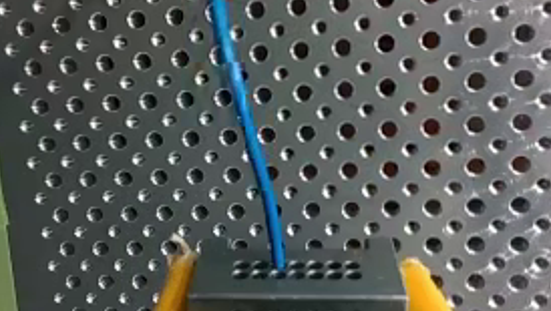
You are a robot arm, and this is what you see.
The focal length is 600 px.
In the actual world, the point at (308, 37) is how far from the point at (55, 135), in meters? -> 0.146m.
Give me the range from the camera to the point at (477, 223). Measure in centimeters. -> 29.4cm.
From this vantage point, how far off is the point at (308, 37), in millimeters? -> 290mm.
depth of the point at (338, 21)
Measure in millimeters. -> 286mm.
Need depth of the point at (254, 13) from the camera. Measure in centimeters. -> 29.6cm.
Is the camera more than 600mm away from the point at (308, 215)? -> Nope.
